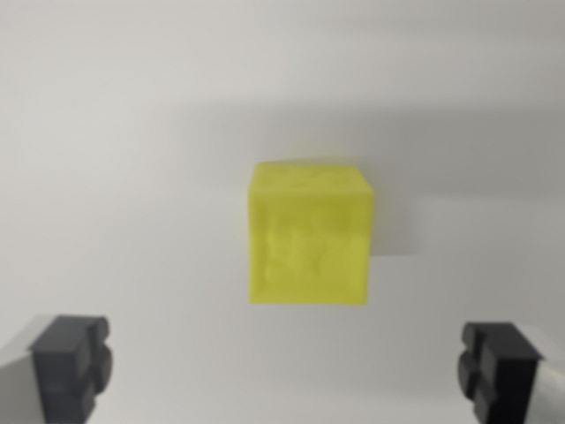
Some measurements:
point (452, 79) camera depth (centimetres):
22
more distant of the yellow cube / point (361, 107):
point (361, 107)
